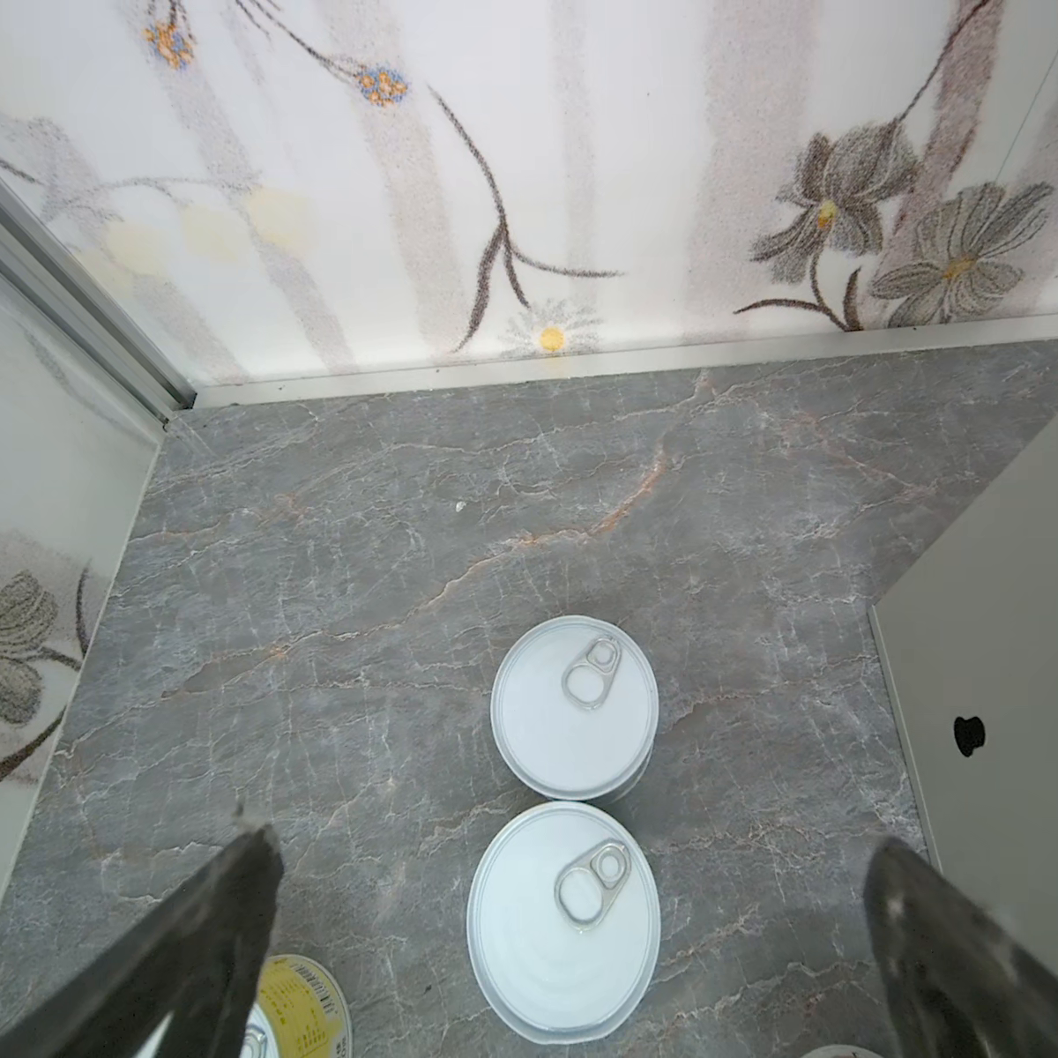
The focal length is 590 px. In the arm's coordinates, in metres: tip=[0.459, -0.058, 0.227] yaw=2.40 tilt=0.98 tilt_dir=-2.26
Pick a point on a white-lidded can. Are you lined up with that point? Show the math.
White-lidded can: at (562, 905)
Where the gripper would land if lowered straight down: (595, 870)
Offset right in the picture ≈ -0.013 m
Offset up in the picture ≈ -0.011 m
Picture right, in the arm's axes = (cos(yaw), sin(yaw)) = (cos(2.40), sin(2.40)) = (-0.737, 0.675)
Picture up, in the arm's axes = (-sin(yaw), cos(yaw)) = (-0.675, -0.737)
Move = offset right * picture right + offset up * picture up = -0.013 * (-0.737, 0.675) + (-0.011) * (-0.675, -0.737) = (0.017, -0.001) m
Target = tip + move = (0.459, -0.058) + (0.017, -0.001) = (0.476, -0.059) m
Length of the move = sqrt(0.017^2 + (-0.001)^2) = 0.017 m
Lined up (within 0.02 m)? 0.017 < 0.02, so yes
